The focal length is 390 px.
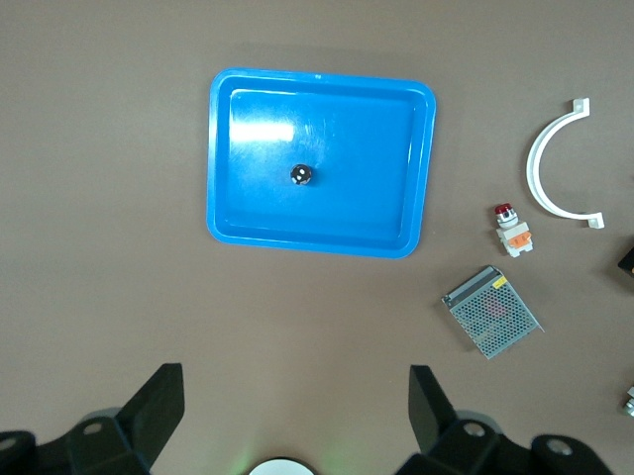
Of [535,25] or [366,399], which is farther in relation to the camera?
[366,399]

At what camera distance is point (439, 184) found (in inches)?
23.93

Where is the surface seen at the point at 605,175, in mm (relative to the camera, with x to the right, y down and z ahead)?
(445, -103, 593)

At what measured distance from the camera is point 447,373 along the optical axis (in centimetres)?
66.9

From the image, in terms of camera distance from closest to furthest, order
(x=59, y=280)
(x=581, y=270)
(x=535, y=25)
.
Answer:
(x=535, y=25), (x=581, y=270), (x=59, y=280)

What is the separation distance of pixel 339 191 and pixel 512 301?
323mm

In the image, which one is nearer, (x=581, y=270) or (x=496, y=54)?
(x=496, y=54)

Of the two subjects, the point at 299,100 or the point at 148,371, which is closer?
the point at 299,100

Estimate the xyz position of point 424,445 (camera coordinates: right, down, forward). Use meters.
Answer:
(0.025, 0.049, 0.091)

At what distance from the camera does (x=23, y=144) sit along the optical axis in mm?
622

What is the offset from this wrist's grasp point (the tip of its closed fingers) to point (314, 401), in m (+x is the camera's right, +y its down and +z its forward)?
(0.000, 0.225, 0.525)

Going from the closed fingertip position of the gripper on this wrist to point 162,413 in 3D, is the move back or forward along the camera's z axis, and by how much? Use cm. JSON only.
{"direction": "back", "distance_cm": 3.2}

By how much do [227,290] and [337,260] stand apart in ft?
0.638

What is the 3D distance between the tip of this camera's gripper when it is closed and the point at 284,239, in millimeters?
451

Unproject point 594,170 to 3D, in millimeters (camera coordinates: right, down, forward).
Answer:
(428, -111, 593)

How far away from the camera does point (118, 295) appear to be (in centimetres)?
66.5

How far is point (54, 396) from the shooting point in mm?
709

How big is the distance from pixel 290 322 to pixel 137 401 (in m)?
0.548

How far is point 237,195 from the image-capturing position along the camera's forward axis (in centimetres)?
62.2

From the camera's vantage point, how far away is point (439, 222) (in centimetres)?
61.9

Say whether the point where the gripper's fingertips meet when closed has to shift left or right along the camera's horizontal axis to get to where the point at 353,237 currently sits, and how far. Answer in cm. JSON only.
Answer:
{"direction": "right", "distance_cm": 6.4}

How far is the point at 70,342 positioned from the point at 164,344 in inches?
6.84

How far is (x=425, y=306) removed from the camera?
25.46 inches

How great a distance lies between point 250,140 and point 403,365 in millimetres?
460

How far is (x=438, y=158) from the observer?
600 millimetres

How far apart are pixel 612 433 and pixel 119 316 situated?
899 millimetres

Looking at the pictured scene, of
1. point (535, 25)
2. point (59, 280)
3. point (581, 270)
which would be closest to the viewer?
point (535, 25)
